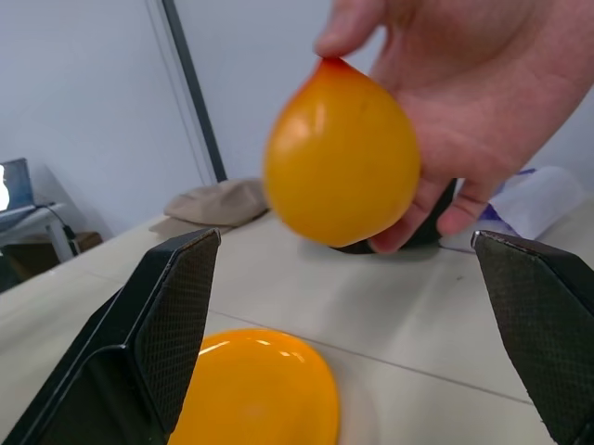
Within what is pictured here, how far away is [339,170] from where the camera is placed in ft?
0.42

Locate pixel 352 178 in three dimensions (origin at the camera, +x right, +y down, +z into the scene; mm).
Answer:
(21, -15, 128)

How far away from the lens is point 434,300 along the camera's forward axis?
0.36m

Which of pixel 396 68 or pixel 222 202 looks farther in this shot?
pixel 222 202

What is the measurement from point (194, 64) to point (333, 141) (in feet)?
3.10

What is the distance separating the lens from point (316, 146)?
126 millimetres

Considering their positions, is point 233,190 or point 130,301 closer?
point 130,301

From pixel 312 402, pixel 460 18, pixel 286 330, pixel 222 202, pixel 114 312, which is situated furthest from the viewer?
pixel 222 202

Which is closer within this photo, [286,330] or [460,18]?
[460,18]

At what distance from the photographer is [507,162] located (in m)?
0.15

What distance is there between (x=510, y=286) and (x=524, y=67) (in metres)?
0.10

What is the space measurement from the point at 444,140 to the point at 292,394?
225 mm

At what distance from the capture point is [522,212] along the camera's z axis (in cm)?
43.4

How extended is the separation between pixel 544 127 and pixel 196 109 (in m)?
0.98

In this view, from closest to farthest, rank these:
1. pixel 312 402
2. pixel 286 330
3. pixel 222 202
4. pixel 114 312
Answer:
pixel 114 312 → pixel 312 402 → pixel 286 330 → pixel 222 202

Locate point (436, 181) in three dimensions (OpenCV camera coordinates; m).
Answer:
(0.067, -0.019, 0.170)

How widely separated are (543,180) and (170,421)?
53.0 cm

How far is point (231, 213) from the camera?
26.68 inches

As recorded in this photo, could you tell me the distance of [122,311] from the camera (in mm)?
62

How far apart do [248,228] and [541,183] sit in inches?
17.97

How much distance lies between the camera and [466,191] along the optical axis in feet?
0.59

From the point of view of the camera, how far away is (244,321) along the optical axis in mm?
413

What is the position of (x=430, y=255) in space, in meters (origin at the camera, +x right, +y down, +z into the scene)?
(0.168, 0.040, 0.444)
